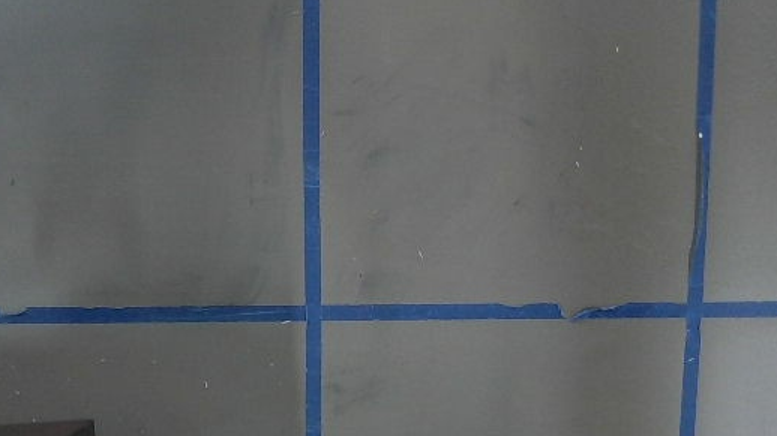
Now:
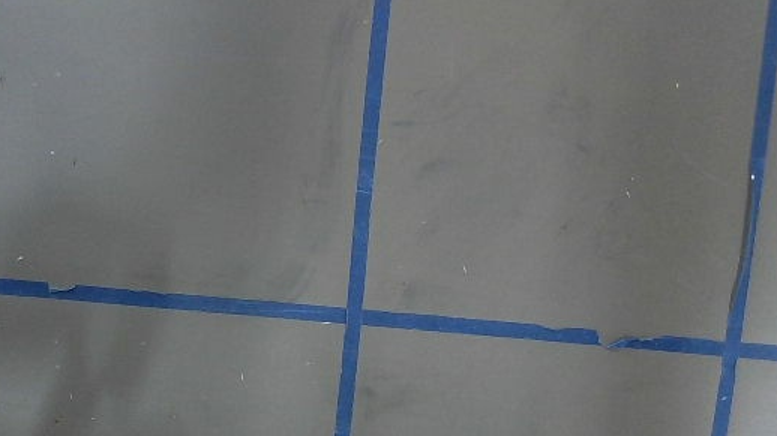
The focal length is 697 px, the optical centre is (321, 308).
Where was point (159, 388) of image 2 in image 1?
[123, 404]
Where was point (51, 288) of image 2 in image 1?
[2, 313]
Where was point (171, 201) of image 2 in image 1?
[116, 213]
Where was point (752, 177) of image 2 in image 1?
[700, 135]
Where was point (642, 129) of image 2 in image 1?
[586, 97]
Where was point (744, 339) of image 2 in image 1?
[706, 299]
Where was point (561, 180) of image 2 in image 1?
[509, 156]
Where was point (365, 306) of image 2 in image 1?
[323, 301]
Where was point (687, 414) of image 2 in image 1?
[656, 379]
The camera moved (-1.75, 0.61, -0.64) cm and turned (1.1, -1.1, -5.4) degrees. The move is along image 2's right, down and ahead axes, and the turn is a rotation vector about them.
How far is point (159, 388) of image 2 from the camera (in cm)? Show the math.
In image 1: (123, 404)
Lens distortion: small
With the camera's turn undone = (123, 404) rotated by (-1.1, 1.1, 5.4) degrees = (128, 399)
Shift in x = 128 − 159 = -31 px
Pixels from centre = 128 − 321 = -193 px
Depth = (focal length × move right − pixels from centre × move ahead) ÷ shift = (697 × (-1.75) − (-193) × (-0.64)) ÷ (-31) = (-1219.75 − 123.52) ÷ (-31) = -1343.27 ÷ (-31) = 43.3 cm
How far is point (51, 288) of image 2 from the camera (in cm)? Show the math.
In image 1: (2, 313)
Lens distortion: small
With the camera's turn undone = (2, 313) rotated by (-1.1, 1.1, 5.4) degrees = (18, 297)
Shift in x = 18 − 51 = -33 px
Pixels from centre = 18 − 321 = -303 px
Depth = (focal length × move right − pixels from centre × move ahead) ÷ shift = (697 × (-1.75) − (-303) × (-0.64)) ÷ (-33) = (-1219.75 − 193.92) ÷ (-33) = -1413.67 ÷ (-33) = 42.8 cm
